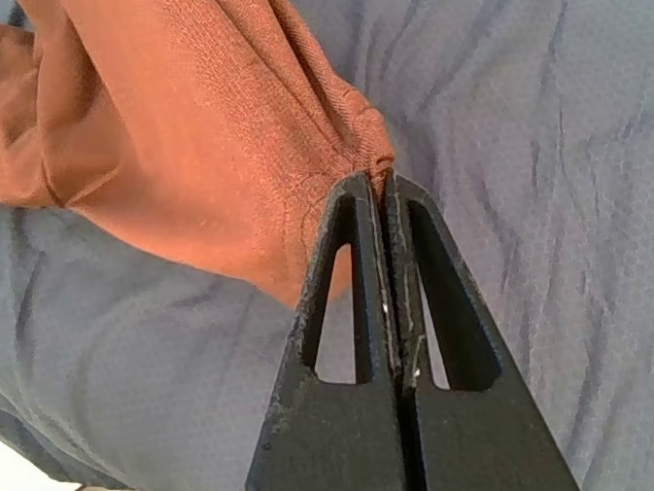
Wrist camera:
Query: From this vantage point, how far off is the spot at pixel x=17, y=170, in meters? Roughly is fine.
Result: 0.44 meters.
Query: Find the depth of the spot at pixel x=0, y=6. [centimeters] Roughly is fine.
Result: 58 centimeters.
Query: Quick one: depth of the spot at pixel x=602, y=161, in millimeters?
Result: 400 millimeters.
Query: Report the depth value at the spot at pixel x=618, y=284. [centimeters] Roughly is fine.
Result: 37 centimeters.
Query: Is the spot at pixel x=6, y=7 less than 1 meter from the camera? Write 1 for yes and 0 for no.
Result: 1
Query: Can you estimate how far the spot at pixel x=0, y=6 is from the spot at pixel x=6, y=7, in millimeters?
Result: 9 millimeters.
